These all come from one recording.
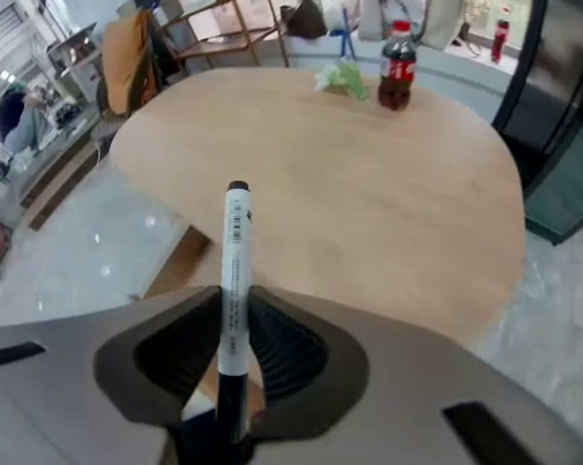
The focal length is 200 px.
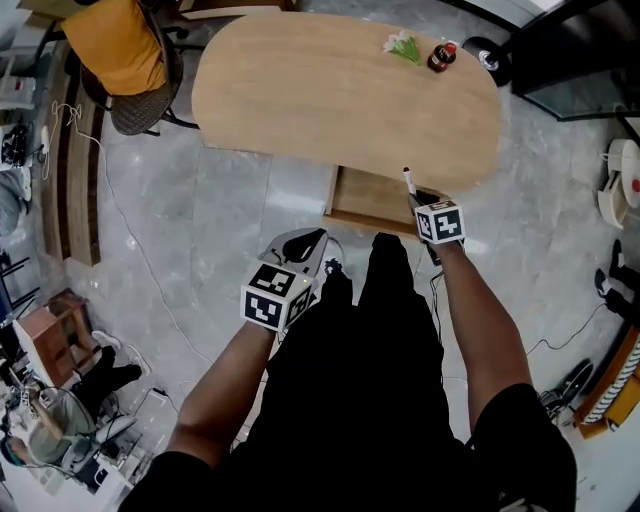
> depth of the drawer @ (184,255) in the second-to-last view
approx. 355 mm
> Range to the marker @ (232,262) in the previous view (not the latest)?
approx. 115 mm
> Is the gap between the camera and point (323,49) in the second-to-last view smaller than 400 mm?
nope
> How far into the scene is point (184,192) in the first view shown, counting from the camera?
approx. 312 mm
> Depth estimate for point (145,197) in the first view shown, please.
approx. 907 mm
